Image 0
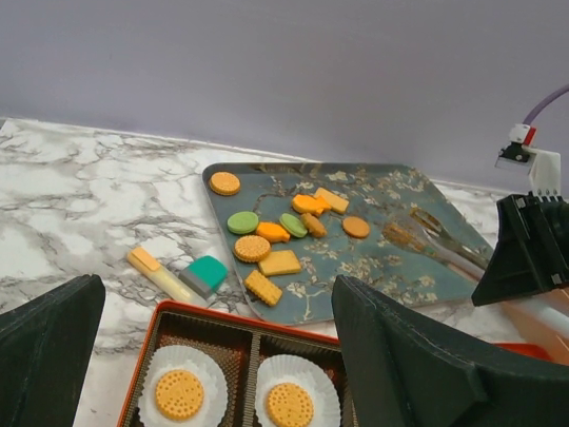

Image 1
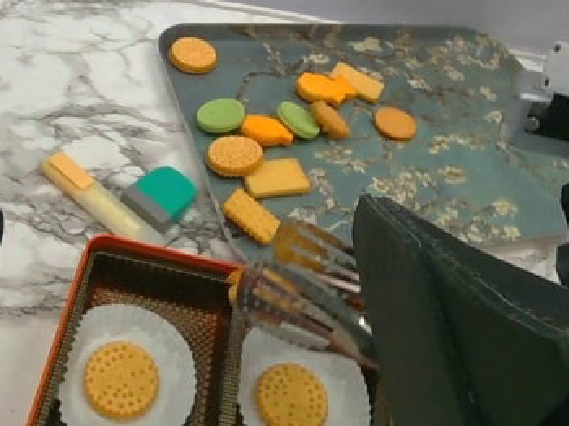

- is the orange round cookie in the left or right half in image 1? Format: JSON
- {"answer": "left"}
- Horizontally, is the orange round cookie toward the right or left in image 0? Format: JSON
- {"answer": "left"}
